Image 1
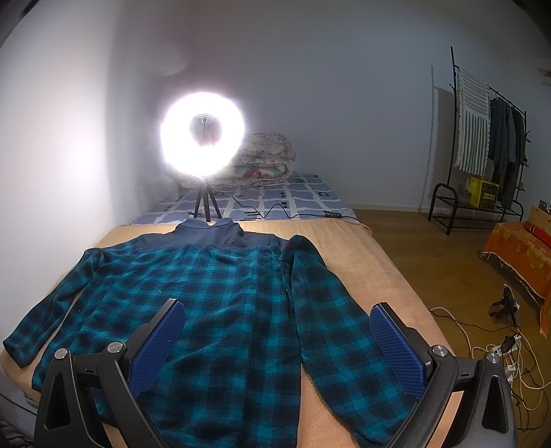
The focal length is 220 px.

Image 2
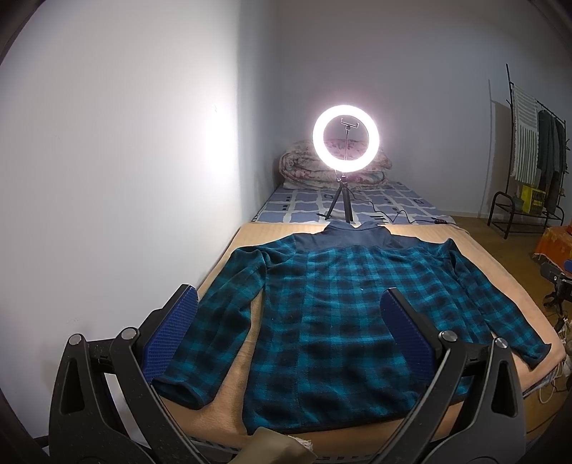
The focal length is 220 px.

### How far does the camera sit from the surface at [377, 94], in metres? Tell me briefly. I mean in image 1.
1.59 meters from the camera.

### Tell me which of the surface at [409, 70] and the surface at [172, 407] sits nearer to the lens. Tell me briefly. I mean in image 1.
The surface at [172, 407] is the nearer one.

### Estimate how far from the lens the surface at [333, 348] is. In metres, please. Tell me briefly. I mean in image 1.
The depth is 0.31 meters.

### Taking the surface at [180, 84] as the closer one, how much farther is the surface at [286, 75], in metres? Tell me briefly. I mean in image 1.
Approximately 0.28 meters.

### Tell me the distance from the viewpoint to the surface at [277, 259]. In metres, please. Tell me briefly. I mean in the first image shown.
Approximately 0.54 meters.

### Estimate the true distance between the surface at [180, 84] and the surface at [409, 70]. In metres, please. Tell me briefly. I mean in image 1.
Close to 1.99 meters.

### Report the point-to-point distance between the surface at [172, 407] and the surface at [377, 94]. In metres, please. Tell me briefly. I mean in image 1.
That's roughly 2.22 meters.

